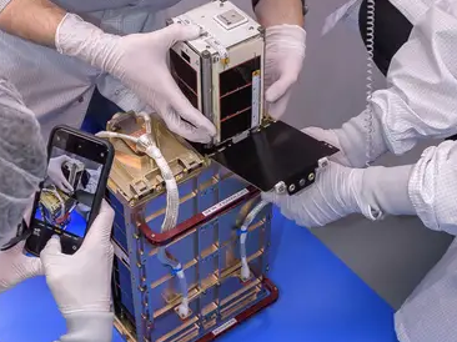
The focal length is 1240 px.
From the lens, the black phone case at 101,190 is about 4.1 ft away.
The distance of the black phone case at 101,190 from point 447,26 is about 1.8 ft.
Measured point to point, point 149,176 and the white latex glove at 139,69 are 0.4 ft apart.
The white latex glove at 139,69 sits 4.4 ft from the camera.
